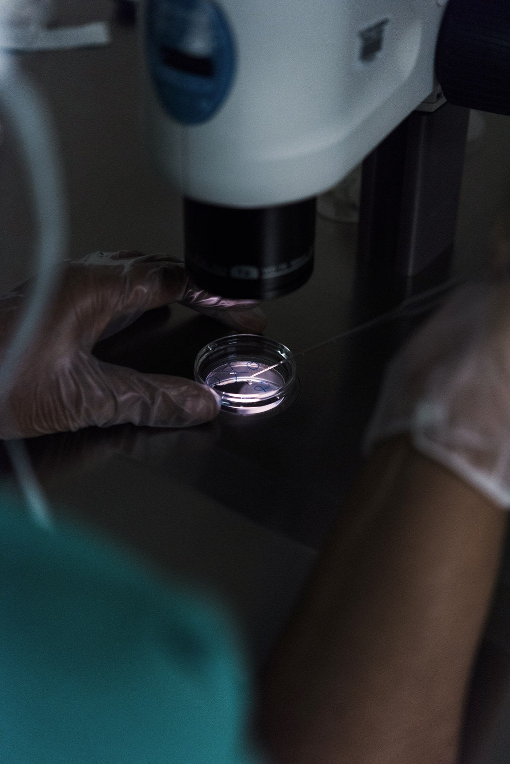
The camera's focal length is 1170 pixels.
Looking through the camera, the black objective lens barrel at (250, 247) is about 50 cm away.
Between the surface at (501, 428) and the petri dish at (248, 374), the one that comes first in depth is the surface at (501, 428).
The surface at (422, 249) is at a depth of 69 cm.
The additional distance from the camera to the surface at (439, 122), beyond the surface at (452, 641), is 19 cm.
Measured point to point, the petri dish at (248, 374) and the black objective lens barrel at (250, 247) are 15 cm apart.
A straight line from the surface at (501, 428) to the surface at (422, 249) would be 27 cm long.
